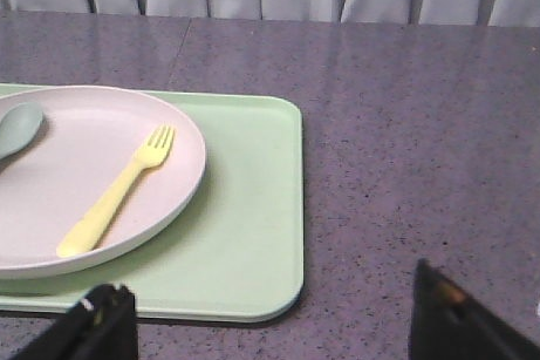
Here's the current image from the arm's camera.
Q1. Quick check: fingertips to the fork @ <116, 195>, along the approach axis, how far? In millimetres, please. No need to be exact.
A1. 287 mm

Q2. Align with the fork @ <116, 195>: left or right?
A2. left

